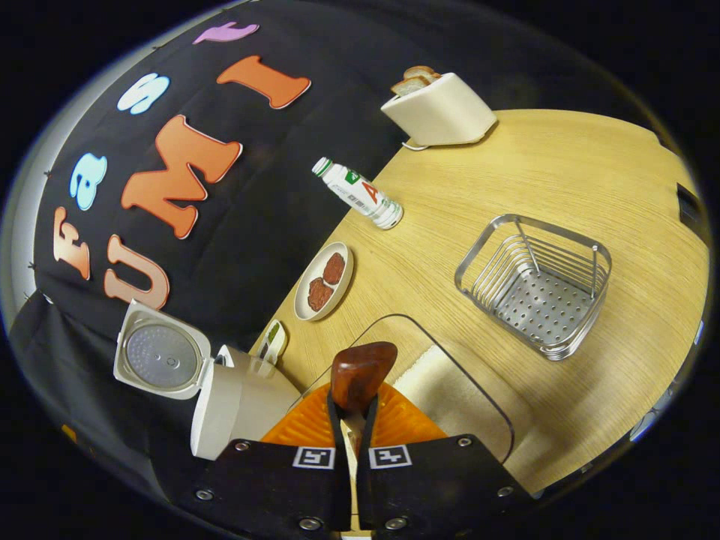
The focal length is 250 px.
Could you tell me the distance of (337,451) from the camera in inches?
2.53

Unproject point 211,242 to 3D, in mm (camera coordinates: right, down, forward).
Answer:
(-468, -102, 646)

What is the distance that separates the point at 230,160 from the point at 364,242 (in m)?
0.48

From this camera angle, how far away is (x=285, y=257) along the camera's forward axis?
751 millimetres

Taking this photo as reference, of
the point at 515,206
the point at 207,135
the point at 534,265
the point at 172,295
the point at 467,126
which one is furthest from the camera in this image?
the point at 172,295

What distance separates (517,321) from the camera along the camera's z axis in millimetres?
195

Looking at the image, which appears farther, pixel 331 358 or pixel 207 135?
pixel 207 135

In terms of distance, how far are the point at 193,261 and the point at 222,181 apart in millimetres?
318

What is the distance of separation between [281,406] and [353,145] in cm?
74.9

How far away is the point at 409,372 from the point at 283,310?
0.55 m

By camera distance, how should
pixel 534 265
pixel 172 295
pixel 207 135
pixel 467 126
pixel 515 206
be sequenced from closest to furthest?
pixel 534 265 < pixel 515 206 < pixel 467 126 < pixel 207 135 < pixel 172 295

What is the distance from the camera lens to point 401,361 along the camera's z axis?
29.4 centimetres

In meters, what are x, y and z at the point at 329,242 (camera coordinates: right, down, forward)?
(-0.090, -0.093, 0.700)

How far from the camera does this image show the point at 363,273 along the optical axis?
476mm

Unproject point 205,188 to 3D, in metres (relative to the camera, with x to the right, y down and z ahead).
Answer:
(-0.454, -0.279, 0.558)

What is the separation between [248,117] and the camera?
492 millimetres

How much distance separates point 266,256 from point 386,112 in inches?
23.23

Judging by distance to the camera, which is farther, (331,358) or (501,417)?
(331,358)

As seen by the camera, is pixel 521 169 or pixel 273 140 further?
pixel 273 140

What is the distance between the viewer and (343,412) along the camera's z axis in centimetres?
11.0

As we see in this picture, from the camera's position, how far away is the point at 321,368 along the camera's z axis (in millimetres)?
416

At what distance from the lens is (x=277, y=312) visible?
76.2cm

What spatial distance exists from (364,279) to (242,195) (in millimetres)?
471
